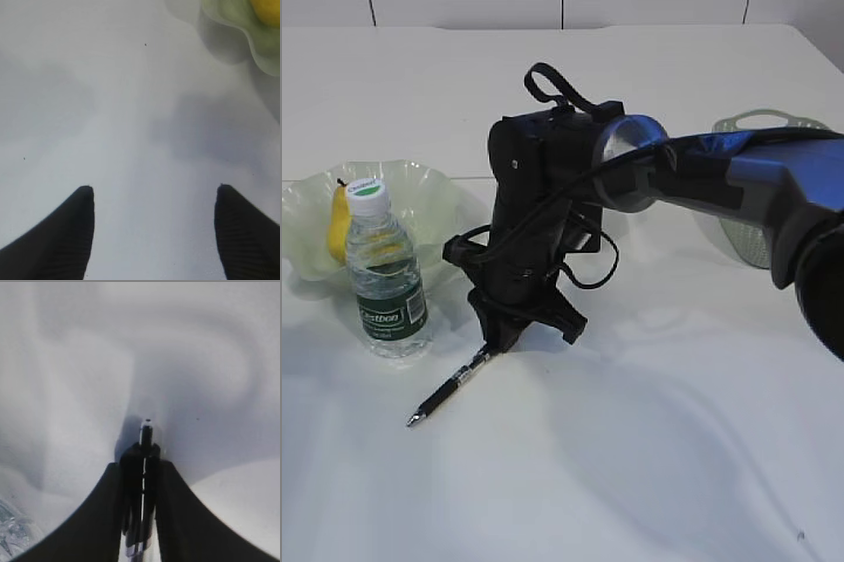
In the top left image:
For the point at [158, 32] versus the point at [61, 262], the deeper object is the point at [158, 32].
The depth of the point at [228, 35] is 27.2 cm.
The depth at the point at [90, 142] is 25.6 cm.
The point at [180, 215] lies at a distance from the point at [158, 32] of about 16.9 cm.
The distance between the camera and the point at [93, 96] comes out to 26.0 cm.
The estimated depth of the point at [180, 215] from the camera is 25.4 cm.
